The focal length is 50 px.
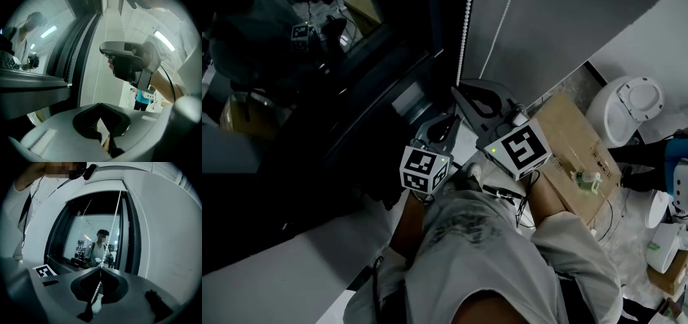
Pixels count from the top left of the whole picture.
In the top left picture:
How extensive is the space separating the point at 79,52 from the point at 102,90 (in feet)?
0.82

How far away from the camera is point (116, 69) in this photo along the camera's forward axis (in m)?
0.13

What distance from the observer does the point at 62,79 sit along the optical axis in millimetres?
176

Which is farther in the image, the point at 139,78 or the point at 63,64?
the point at 63,64

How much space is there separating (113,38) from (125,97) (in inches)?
70.27

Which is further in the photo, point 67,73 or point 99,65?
point 99,65

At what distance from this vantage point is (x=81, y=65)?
235 mm

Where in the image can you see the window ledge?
(34,85)

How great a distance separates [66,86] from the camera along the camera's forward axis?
20.1cm

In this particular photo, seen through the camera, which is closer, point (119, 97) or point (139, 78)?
point (139, 78)

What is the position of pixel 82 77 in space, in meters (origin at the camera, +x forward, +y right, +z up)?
(0.247, -0.097, 0.015)

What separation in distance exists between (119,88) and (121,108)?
0.18 m

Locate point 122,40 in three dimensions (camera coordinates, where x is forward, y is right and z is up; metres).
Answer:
(0.256, 0.158, 0.280)

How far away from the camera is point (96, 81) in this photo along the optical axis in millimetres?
259

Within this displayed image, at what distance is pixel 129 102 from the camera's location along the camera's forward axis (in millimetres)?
1650

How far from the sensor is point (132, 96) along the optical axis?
66.32 inches

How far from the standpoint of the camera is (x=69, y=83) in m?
0.20

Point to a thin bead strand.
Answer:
(101, 87)
